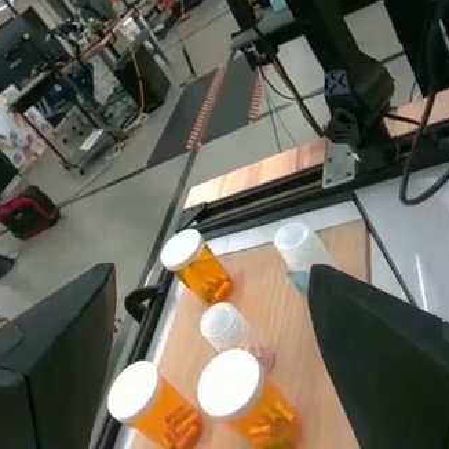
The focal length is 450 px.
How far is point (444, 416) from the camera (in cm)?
6.1
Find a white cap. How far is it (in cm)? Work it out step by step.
Location: (232, 378)
Endpoints: (204, 411), (256, 359)
Span in the image = sqrt((256 - 204)**2 + (411 - 359)**2) = 74 px
Physical span ~ 4.5 cm
Depth = focal length * physical span / span in the image = 450 * 4.5 / 74 = 27.4 cm
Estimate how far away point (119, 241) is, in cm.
285.3
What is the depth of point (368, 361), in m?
0.079
